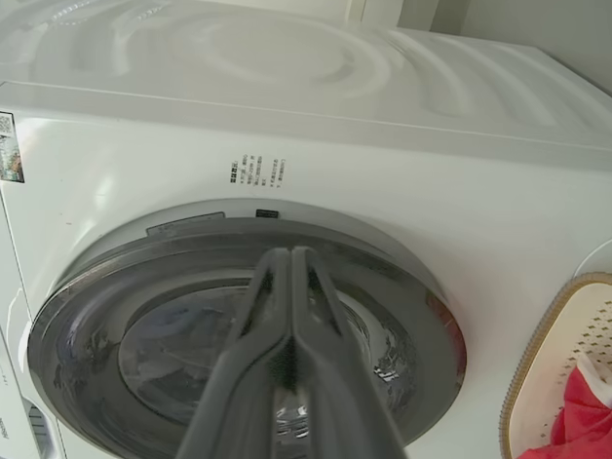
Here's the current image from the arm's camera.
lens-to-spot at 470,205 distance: 45.5 cm
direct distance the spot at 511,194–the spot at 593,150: 10.9 cm
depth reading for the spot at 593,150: 48.5 cm
